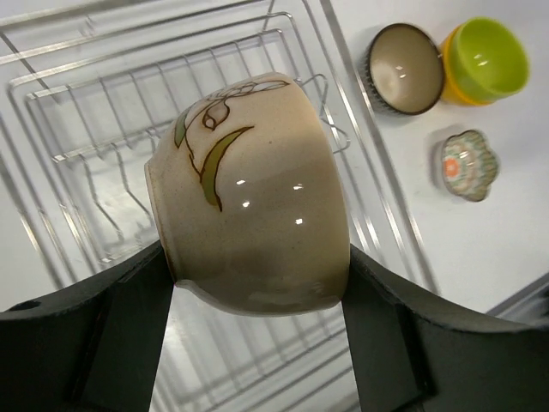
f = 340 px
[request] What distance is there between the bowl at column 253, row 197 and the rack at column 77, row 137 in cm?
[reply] 32.0
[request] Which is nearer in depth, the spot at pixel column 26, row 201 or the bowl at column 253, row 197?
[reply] bowl at column 253, row 197
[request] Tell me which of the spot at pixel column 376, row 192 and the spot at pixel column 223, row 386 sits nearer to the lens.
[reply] spot at pixel column 223, row 386
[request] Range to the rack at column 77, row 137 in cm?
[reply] 34.9
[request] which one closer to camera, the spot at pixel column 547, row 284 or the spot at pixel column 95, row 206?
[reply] spot at pixel column 95, row 206
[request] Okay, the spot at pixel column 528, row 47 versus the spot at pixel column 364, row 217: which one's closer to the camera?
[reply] spot at pixel column 364, row 217
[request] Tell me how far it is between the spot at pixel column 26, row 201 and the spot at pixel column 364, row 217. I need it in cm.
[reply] 38.8
